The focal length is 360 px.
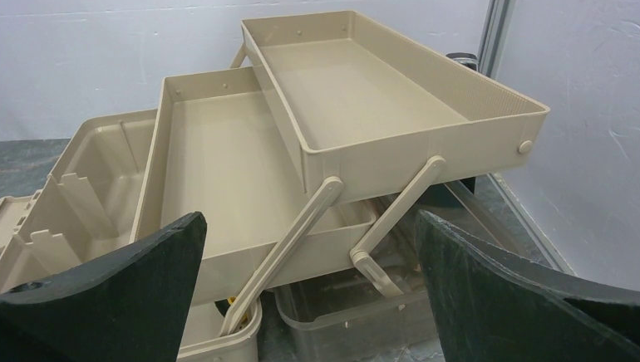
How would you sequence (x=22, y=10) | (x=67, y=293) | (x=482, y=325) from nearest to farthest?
(x=67, y=293), (x=482, y=325), (x=22, y=10)

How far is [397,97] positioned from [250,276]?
22.9cm

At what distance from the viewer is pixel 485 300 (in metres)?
0.090

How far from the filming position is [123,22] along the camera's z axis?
600 millimetres

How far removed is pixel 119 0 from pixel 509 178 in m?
0.717

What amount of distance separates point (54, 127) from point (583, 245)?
3.018 feet

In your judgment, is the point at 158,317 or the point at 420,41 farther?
the point at 420,41

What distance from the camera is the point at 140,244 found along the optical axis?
104 mm

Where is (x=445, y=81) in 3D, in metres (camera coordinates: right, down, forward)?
(0.116, -0.092, 0.335)

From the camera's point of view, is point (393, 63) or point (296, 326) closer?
point (296, 326)

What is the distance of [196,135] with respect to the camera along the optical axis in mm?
435

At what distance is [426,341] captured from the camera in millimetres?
344

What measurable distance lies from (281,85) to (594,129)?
1.216 ft

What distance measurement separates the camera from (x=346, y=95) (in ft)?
1.231

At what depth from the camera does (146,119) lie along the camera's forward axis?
21.70 inches

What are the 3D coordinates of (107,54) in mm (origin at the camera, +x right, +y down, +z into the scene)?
(-382, -228, 629)

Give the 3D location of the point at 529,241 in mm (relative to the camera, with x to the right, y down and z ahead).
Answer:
(260, 75, 451)

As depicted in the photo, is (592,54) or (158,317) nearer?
(158,317)

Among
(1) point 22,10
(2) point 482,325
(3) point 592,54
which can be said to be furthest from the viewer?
(1) point 22,10

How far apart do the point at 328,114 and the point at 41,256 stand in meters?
0.311

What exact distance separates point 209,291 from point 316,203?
0.097 meters

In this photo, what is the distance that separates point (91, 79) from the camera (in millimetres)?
653

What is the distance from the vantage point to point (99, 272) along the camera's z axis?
0.274ft
